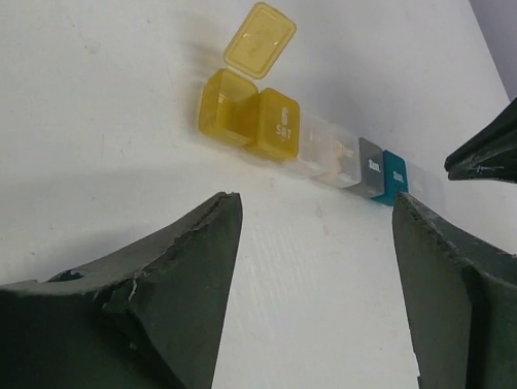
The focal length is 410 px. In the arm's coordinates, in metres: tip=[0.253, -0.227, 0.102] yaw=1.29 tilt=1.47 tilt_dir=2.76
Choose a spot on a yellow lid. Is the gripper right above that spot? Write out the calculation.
Yellow lid: at (267, 29)
Where the gripper would land: (196, 250)
Gap right in the image ≈ -0.004 m
Gap up in the image ≈ 0.116 m
Image right, in the arm's axes = (cos(yaw), sin(yaw)) = (cos(1.29), sin(1.29)) = (0.277, 0.961)
Image up, in the arm's axes = (-sin(yaw), cos(yaw)) = (-0.961, 0.277)
Move = gap right × image right + gap up × image up = -0.004 × (0.277, 0.961) + 0.116 × (-0.961, 0.277) = (-0.113, 0.028) m
Goal = tip + move = (0.253, -0.227) + (-0.113, 0.028) = (0.140, -0.199) m
Distance to move = √((-0.113)² + 0.028²) = 0.116 m
Lined up (within 0.02 m)? 0.116 ≥ 0.02, so no
